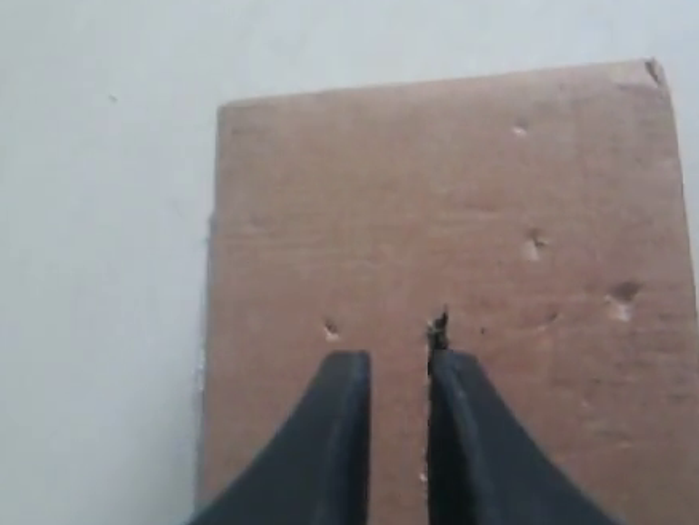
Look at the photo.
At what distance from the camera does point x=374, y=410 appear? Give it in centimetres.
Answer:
Around 21.2 centimeters.
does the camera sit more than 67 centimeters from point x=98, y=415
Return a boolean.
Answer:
False
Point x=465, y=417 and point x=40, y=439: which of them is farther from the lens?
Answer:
Point x=40, y=439.
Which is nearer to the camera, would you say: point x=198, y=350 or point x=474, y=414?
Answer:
Point x=474, y=414.
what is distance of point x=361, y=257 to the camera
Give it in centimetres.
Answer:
Around 22.0 centimeters.
